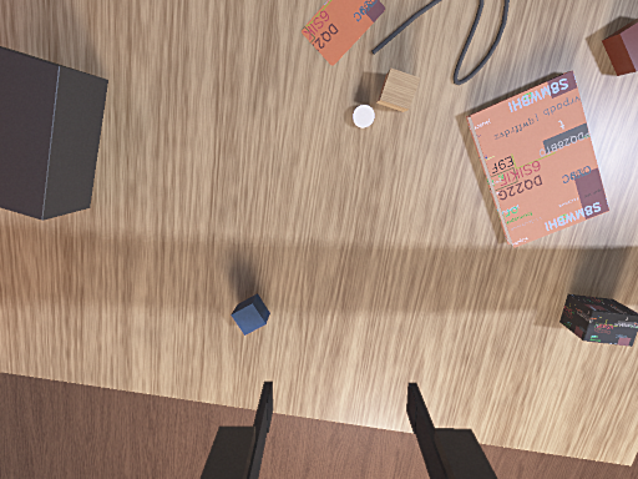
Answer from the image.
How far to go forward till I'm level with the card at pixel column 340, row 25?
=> Close to 32.5 cm.
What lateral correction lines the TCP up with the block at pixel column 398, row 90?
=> Estimate: 7.6 cm right.
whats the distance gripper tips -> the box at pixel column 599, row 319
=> Distance is 43.6 cm.
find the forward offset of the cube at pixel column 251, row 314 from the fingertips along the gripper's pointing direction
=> Around 29.9 cm to go.
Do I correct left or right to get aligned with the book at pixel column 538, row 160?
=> I'm going with right.
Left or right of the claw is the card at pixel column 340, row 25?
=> Hmm, right.
